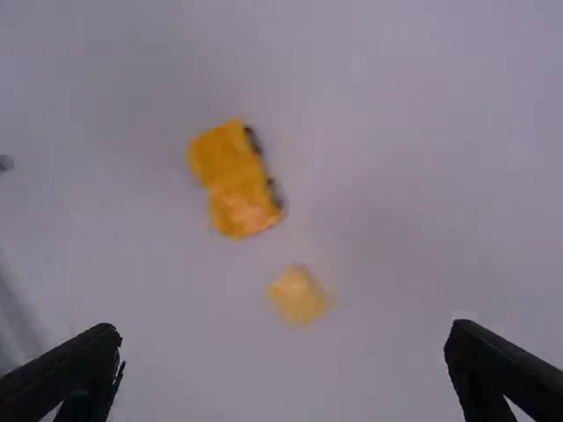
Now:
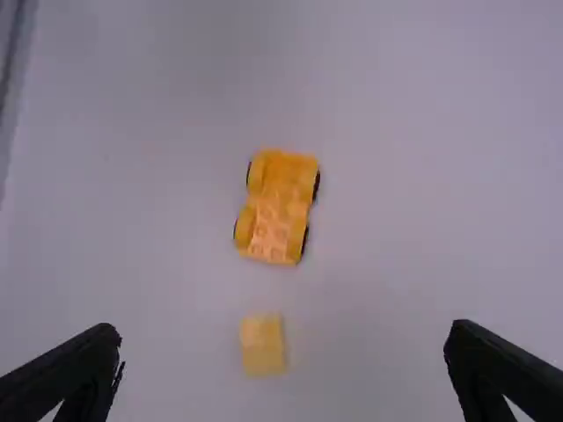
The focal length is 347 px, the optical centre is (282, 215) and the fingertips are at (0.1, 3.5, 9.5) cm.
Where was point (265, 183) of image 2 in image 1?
[210, 167]
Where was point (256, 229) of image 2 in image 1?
[229, 211]
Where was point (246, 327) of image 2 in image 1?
[276, 290]
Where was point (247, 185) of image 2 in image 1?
[200, 180]
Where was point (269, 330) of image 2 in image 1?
[299, 282]
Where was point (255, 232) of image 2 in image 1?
[230, 214]
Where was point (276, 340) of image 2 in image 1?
[309, 287]
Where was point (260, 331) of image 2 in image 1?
[291, 286]
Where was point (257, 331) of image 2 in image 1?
[288, 288]
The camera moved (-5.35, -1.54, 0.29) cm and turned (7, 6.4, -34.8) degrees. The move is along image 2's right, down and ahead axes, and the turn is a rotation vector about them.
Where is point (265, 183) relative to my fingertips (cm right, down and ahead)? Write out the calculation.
In image 1: (210, 167)
Lens distortion: small
With the camera's turn undone = (210, 167) rotated by (-7, -6.4, 34.8) degrees = (201, 162)
Disparity in x = 201 - 265 = -64 px
Pixels from centre = 201 - 282 = -81 px
Depth = (focal length * move right - pixels from centre * move ahead) / disparity = (347 * (-5.35) - (-81) * 0.29) / (-64) = (-1856.45 - (-23.49)) / (-64) = -1832.96 / (-64) = 28.6 cm
Right of the camera = (x - centre x) * depth / focal length = (265 - 282) * 28.6 / 347 = -1.4 cm
Down from the camera = (y - centre y) * depth / focal length = (183 - 215) * 28.6 / 347 = -2.6 cm
From the fingertips = (right, down, depth) - fingertips = (-1.4, -2.6, 28.6) - (0.1, 3.5, 9.5) = (-1.5, -6.1, 19.1) cm
Would closing now pinch that exact spot? no
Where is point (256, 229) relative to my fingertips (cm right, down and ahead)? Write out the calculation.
In image 1: (229, 211)
Lens distortion: small
With the camera's turn undone = (229, 211) rotated by (-7, -6.4, 34.8) degrees = (190, 209)
Disparity in x = 190 - 256 = -66 px
Pixels from centre = 190 - 282 = -92 px
Depth = (focal length * move right - pixels from centre * move ahead) / disparity = (347 * (-5.35) - (-92) * 0.29) / (-66) = (-1856.45 - (-26.68)) / (-66) = -1829.77 / (-66) = 27.7 cm
Right of the camera = (x - centre x) * depth / focal length = (256 - 282) * 27.7 / 347 = -2.1 cm
Down from the camera = (y - centre y) * depth / focal length = (229 - 215) * 27.7 / 347 = 1.1 cm
From the fingertips = (right, down, depth) - fingertips = (-2.1, 1.1, 27.7) - (0.1, 3.5, 9.5) = (-2.2, -2.4, 18.2) cm
Would closing now pinch that exact spot? no
